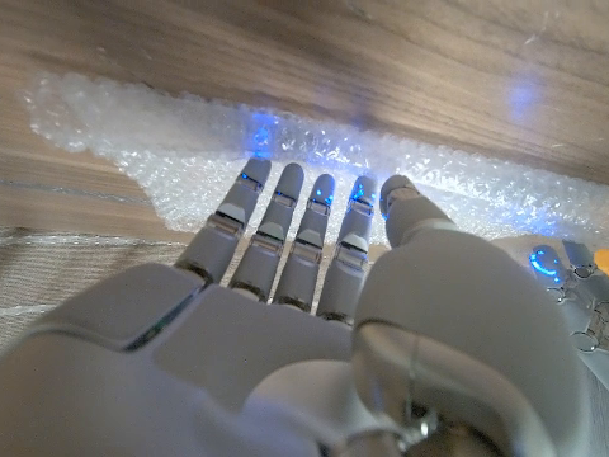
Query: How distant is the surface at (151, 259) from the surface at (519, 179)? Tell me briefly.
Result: Roughly 572mm in a straight line.
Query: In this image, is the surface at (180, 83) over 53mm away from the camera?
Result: Yep.
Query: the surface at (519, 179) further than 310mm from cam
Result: Nope.
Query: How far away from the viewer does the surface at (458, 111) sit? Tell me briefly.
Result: The surface at (458, 111) sits about 137mm away.
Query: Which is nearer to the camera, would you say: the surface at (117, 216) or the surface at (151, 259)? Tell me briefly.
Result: Should be the surface at (117, 216).
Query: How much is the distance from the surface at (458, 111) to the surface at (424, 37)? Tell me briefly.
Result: Close to 49mm.
